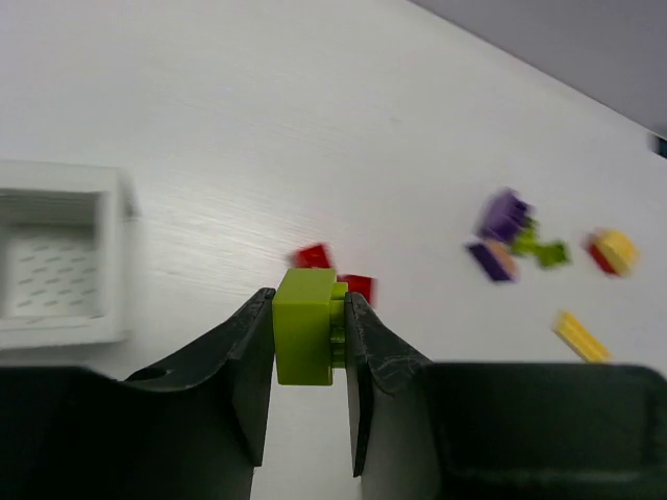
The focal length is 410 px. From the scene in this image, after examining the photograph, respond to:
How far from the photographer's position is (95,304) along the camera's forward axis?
1.101ft

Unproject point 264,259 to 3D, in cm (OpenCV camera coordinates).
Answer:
(-6.2, 0.6, 41.2)

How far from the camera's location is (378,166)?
0.474m

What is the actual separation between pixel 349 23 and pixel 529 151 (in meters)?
0.299

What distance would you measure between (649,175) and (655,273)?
0.528 ft

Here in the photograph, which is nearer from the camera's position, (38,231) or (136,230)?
(38,231)

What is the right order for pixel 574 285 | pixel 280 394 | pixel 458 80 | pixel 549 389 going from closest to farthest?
pixel 549 389
pixel 280 394
pixel 458 80
pixel 574 285

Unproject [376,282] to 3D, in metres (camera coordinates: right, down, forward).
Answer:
(0.057, 0.032, 0.454)

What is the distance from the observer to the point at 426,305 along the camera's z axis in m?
0.475

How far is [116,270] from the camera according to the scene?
0.247 metres

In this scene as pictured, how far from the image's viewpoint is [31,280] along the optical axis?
32.2 centimetres

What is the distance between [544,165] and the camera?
573 millimetres

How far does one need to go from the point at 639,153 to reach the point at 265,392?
0.781 metres

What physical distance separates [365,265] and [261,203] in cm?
13.1

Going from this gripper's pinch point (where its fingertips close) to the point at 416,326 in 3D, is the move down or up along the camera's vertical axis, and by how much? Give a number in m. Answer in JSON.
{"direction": "down", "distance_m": 0.066}

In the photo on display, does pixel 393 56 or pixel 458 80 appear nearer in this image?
pixel 393 56

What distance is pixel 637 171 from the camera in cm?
64.8

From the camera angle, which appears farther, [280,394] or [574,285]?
[574,285]

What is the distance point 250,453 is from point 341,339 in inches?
1.93

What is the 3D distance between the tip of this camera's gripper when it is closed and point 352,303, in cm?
2.7

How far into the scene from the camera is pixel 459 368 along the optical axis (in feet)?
0.111

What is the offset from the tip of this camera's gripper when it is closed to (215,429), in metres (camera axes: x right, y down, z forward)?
(-0.012, 0.011, -0.084)

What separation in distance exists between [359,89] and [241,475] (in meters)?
0.463

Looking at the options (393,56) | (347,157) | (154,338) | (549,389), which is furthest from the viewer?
(393,56)

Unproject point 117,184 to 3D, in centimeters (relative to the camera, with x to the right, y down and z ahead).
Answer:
(-12.9, -4.3, 25.3)

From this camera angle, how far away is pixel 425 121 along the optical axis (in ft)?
1.659

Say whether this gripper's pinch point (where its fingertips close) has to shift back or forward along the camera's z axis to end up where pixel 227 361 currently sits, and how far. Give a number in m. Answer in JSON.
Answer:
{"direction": "back", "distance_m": 0.067}
